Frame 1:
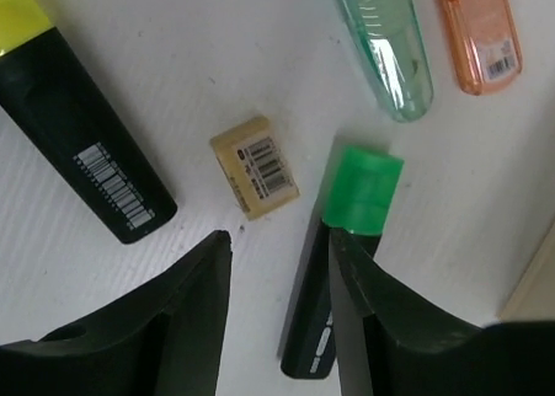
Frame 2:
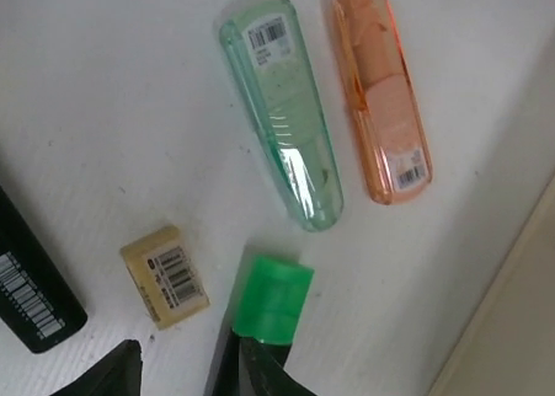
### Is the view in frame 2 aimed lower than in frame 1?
no

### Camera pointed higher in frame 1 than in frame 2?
no

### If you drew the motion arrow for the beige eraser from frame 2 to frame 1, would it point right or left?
right

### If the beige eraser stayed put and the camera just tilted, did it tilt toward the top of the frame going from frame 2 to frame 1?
no

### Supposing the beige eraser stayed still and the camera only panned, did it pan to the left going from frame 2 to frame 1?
yes

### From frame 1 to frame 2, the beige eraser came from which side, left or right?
right

